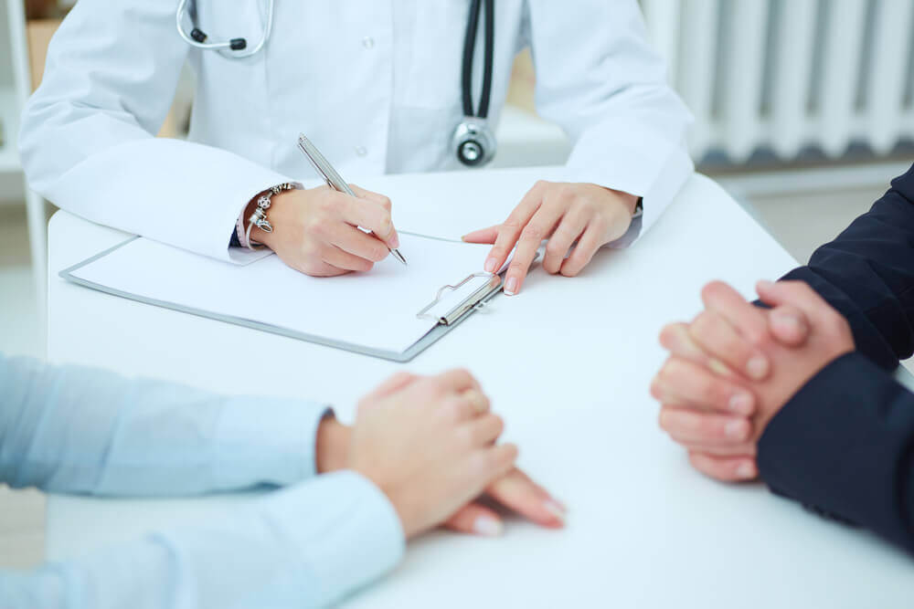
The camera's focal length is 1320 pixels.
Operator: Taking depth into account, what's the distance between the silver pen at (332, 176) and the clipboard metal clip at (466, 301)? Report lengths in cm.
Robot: 15.5
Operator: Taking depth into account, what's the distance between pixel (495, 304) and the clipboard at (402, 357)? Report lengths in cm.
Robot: 11.1
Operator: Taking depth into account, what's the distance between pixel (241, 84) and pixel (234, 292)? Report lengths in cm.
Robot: 40.3
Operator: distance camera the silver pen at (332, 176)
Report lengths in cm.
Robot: 98.5
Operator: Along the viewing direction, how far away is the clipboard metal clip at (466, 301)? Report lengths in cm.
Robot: 91.1
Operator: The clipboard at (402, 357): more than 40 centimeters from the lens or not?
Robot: yes
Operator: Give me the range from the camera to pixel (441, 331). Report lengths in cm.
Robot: 88.4
